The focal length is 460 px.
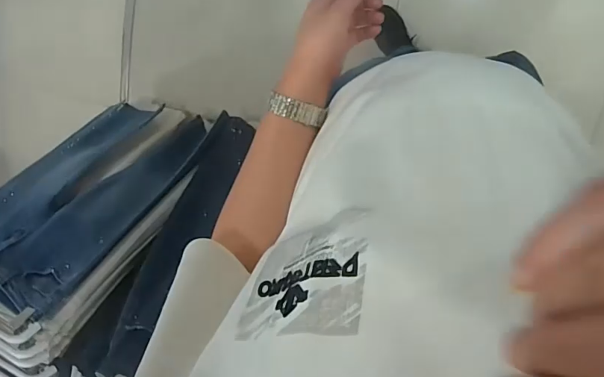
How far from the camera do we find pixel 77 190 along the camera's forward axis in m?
0.975

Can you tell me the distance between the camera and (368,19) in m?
0.501

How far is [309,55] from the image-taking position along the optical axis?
1.521ft

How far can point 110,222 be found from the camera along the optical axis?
89.1cm

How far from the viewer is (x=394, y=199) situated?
28.2 cm

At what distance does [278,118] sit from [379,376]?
31.4 centimetres

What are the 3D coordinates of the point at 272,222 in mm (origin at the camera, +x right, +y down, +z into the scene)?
(-29, 32, 439)

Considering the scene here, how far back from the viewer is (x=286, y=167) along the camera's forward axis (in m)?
0.462

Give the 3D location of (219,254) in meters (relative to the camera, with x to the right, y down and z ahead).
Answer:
(-0.071, 0.057, 0.388)

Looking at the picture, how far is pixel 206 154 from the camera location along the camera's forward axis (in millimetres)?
1205

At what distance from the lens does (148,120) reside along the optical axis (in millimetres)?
1407

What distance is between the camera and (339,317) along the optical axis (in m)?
0.232

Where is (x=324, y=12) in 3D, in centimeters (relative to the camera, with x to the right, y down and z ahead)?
(2.1, -19.0, 47.0)
